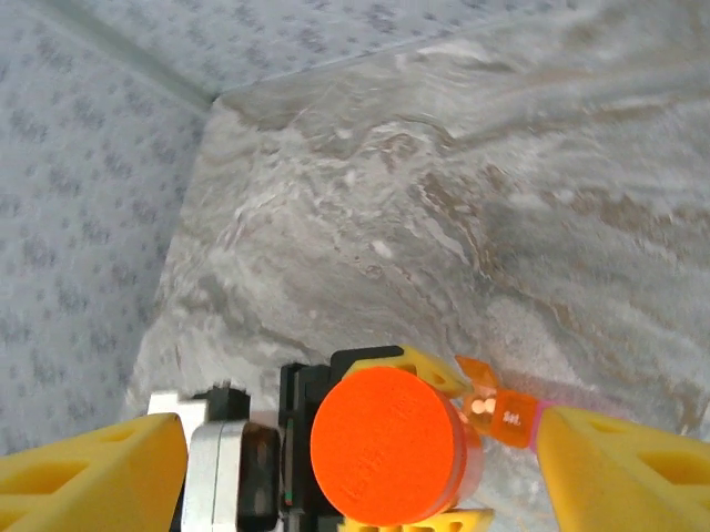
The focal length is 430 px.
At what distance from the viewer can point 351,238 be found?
508mm

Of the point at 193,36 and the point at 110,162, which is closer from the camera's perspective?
the point at 193,36

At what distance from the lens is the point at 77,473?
0.067 m

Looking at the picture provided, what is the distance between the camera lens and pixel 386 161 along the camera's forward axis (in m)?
0.506

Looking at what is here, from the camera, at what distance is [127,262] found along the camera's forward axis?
749 millimetres

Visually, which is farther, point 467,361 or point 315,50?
point 315,50

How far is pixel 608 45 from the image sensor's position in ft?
1.273

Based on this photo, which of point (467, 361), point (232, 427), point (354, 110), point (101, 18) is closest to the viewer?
point (232, 427)

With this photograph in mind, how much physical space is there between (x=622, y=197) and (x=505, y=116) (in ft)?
0.465

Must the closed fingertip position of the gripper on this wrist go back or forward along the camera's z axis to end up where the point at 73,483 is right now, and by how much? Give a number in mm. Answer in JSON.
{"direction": "back", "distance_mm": 30}

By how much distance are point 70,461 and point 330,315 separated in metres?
0.427

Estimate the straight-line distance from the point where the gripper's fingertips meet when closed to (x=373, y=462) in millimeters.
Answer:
54

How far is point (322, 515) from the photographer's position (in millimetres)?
204

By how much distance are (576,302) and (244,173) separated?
1.651 ft

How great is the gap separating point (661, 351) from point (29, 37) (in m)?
0.847

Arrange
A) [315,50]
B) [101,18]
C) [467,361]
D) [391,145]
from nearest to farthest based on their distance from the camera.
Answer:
[467,361], [391,145], [315,50], [101,18]

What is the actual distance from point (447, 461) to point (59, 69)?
78.5cm

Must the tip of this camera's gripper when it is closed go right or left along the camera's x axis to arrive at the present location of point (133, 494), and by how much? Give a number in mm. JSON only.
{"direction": "left", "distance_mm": 39}

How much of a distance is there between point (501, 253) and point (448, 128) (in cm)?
15.9

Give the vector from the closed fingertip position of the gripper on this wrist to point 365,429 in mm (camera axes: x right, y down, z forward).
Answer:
(2, 19, 51)

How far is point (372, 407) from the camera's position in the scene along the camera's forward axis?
0.147 m

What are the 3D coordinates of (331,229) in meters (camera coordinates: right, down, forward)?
(-0.031, -0.045, 0.529)

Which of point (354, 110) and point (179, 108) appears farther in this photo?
point (179, 108)

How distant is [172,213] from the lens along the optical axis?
807mm

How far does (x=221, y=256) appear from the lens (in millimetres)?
646

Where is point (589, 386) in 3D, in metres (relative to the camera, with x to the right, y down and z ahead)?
(0.179, 0.092, 0.329)

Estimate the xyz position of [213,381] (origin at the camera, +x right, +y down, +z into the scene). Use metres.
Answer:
(-0.193, 0.156, 0.583)
